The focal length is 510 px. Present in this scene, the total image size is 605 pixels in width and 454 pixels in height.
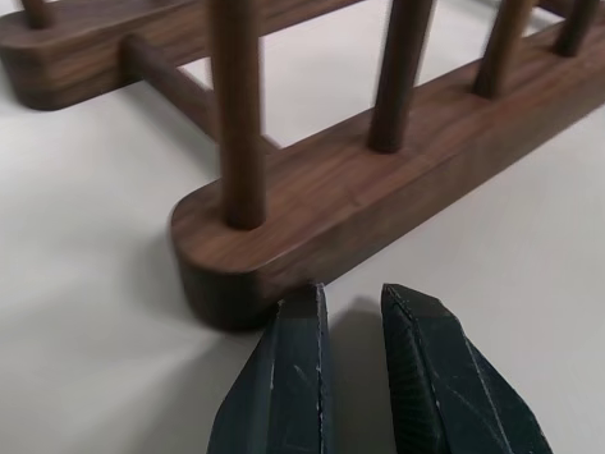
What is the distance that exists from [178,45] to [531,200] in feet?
0.41

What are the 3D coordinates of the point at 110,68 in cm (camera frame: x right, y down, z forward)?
(-6.1, -5.1, 16.4)

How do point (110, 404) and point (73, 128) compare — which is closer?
point (110, 404)

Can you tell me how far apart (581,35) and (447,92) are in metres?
0.05

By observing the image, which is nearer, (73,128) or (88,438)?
(88,438)

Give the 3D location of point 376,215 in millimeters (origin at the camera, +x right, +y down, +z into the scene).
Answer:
(16, -2, 108)

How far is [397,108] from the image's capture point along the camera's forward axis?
10.8cm

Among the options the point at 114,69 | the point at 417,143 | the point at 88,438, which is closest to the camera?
the point at 88,438

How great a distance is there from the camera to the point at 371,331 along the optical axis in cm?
10.3

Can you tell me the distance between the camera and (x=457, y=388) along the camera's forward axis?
0.07 m

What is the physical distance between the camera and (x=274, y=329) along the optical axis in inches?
3.34

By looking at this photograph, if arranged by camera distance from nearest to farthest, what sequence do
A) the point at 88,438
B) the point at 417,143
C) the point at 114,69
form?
1. the point at 88,438
2. the point at 417,143
3. the point at 114,69

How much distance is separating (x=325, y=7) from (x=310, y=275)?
145 mm

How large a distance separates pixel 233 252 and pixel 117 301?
0.03m

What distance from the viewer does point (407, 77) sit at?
10.4 cm

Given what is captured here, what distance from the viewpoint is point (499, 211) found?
131 mm

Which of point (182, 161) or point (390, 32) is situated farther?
point (182, 161)

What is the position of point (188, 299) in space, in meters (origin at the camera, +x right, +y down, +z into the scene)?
(-0.023, 0.015, 0.104)

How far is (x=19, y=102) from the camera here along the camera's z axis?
0.514ft

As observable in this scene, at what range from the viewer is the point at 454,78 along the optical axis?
0.454 ft

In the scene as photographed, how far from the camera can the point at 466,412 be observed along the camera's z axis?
0.06 m

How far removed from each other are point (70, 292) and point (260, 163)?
0.162 feet

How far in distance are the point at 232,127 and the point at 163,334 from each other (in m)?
0.04
